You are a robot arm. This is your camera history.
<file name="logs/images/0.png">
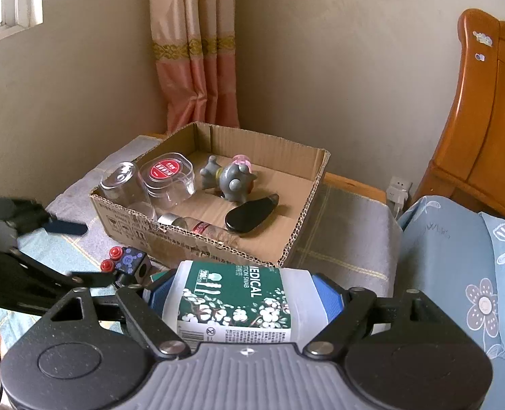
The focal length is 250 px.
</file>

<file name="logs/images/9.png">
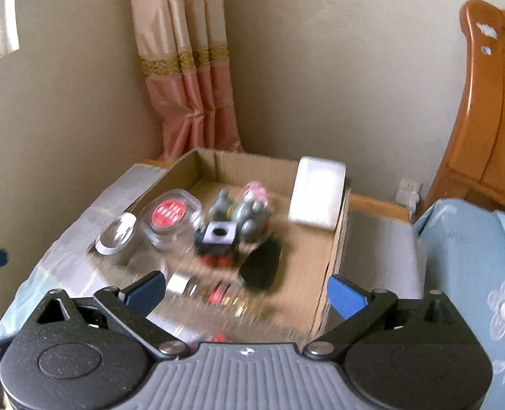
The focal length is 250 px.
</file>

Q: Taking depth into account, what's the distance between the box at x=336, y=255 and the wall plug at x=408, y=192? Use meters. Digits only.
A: 0.762
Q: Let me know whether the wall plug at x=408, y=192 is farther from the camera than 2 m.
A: no
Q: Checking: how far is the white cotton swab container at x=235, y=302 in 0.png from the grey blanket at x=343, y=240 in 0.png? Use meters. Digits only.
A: 0.277
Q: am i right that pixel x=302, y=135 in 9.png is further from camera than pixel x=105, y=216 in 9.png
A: yes
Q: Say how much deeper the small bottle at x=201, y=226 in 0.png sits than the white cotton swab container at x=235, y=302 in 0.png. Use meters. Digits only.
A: 0.173
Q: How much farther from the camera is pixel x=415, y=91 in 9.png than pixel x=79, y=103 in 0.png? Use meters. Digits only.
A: 0.089
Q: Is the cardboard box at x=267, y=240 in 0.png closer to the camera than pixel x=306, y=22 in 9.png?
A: yes
